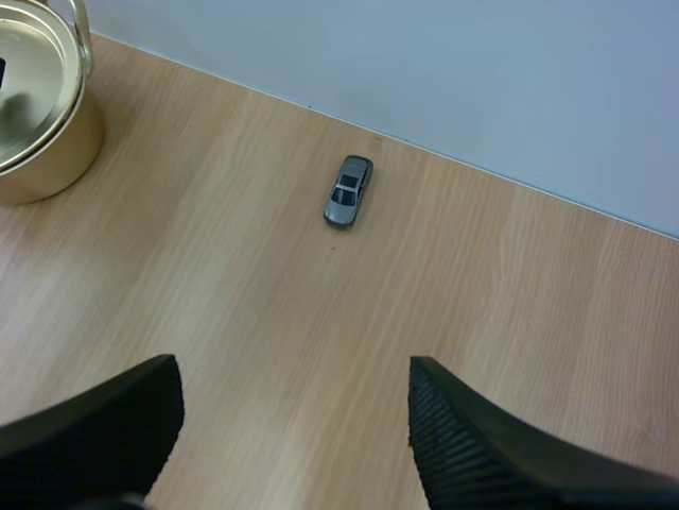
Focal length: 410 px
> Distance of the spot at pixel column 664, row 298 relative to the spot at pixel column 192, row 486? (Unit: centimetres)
39.8
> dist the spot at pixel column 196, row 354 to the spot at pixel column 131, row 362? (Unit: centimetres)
5.1
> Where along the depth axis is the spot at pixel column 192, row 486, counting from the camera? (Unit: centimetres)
29.0
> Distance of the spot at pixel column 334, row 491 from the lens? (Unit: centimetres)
29.1
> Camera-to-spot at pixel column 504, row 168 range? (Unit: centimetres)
36.0
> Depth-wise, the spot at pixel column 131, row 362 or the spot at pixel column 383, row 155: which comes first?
spot at pixel column 131, row 362
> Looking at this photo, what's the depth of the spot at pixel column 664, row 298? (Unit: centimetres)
33.6
